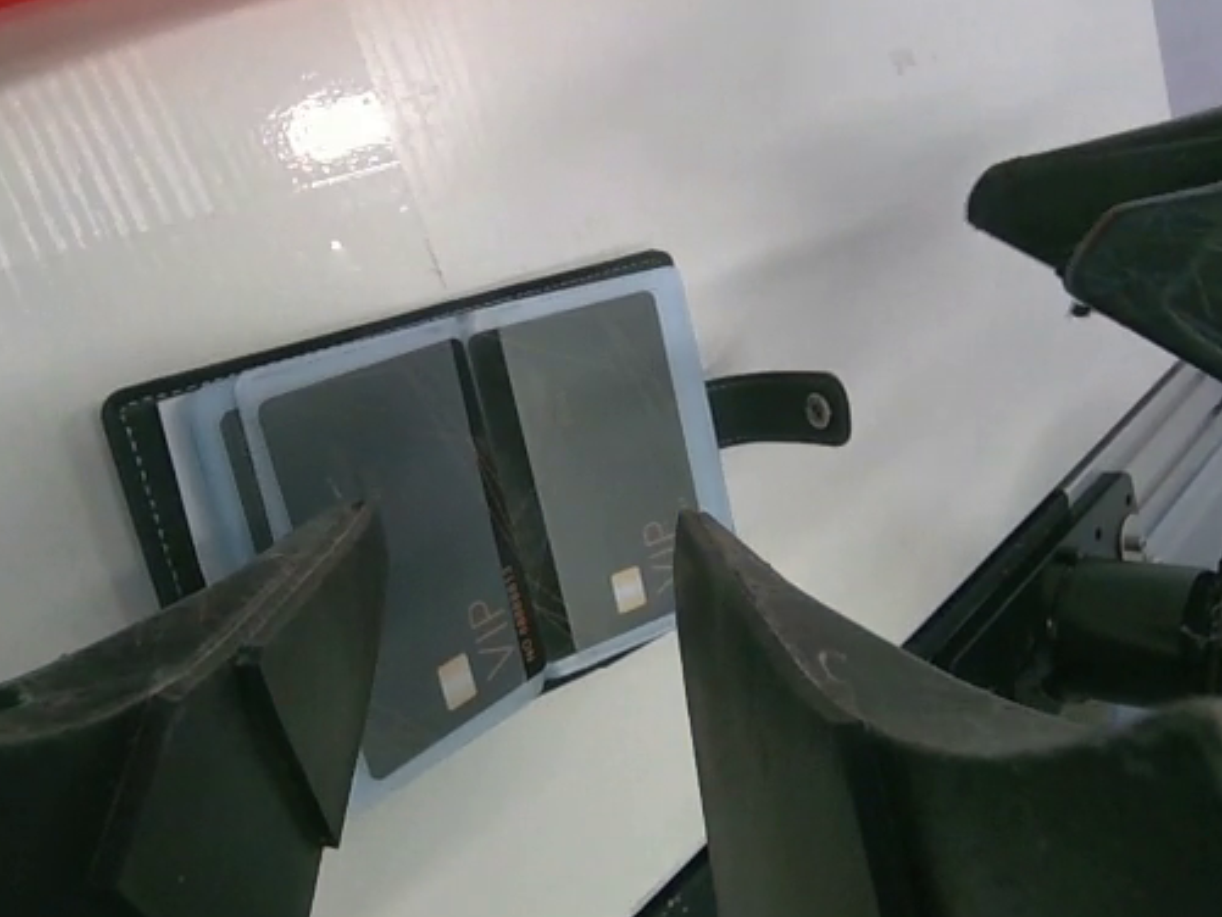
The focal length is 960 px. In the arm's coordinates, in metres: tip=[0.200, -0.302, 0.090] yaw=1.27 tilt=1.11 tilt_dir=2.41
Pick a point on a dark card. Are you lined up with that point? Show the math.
Dark card: pixel (381, 432)
Spot straight below the gripper: (309, 504)
Offset right in the image ≈ 0.011 m
Offset up in the image ≈ 0.016 m
Image right, in the arm's axes = (cos(yaw), sin(yaw)) = (cos(1.27), sin(1.27)) = (0.296, 0.955)
Image up, in the arm's axes = (-sin(yaw), cos(yaw)) = (-0.955, 0.296)
Move = offset right × image right + offset up × image up = 0.011 × (0.296, 0.955) + 0.016 × (-0.955, 0.296) = (-0.012, 0.015) m
Goal = tip + move = (0.200, -0.302) + (-0.012, 0.015) = (0.188, -0.287) m
Length of the move = √((-0.012)² + 0.015²) = 0.019 m
Lined up (within 0.02 m)? 0.019 < 0.02, so yes
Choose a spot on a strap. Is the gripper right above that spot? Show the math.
Strap: pixel (786, 406)
Spot straight below the gripper: (309, 504)
Offset right in the image ≈ 0.132 m
Offset up in the image ≈ 0.026 m
Image right, in the arm's axes = (cos(yaw), sin(yaw)) = (cos(1.27), sin(1.27)) = (0.296, 0.955)
Image up, in the arm's axes = (-sin(yaw), cos(yaw)) = (-0.955, 0.296)
Move = offset right × image right + offset up × image up = 0.132 × (0.296, 0.955) + 0.026 × (-0.955, 0.296) = (0.014, 0.134) m
Goal = tip + move = (0.200, -0.302) + (0.014, 0.134) = (0.214, -0.168) m
Length of the move = √(0.014² + 0.134²) = 0.135 m
Lined up (within 0.02 m)? 0.135 ≥ 0.02, so no
